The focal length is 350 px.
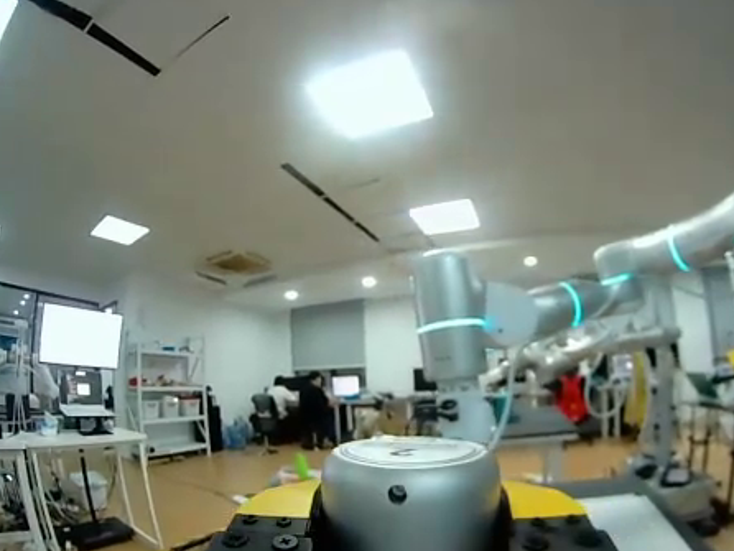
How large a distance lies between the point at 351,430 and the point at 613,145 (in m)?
4.87

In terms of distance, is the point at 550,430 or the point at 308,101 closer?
the point at 550,430

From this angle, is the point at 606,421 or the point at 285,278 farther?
the point at 285,278

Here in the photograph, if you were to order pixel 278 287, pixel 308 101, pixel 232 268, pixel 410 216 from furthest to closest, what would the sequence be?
pixel 278 287 → pixel 232 268 → pixel 410 216 → pixel 308 101

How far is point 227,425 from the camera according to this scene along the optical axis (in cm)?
476.8

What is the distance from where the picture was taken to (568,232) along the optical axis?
357.7 centimetres

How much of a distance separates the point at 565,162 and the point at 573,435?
2.15 metres

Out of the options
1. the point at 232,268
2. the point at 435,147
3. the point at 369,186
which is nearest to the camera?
the point at 435,147

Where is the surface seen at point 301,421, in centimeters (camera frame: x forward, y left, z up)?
(492.5, 104.4, -218.2)

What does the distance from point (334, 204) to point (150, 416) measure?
342.2 centimetres

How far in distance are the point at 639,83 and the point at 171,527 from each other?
426.1 centimetres

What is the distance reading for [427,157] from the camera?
2.54m

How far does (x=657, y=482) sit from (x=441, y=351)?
193.7cm

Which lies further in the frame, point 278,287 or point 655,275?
point 278,287

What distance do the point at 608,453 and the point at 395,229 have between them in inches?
132.55

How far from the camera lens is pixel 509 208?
3209 mm

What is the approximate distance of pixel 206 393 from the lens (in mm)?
4571

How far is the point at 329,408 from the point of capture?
497.6 centimetres

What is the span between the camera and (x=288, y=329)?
614.7cm

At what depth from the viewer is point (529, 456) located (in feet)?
9.73

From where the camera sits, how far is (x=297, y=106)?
2.00 meters

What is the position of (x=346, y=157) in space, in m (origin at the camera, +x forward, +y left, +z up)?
(2.536, 0.173, 0.898)

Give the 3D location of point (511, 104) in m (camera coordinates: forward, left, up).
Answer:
(1.920, -0.862, 1.144)
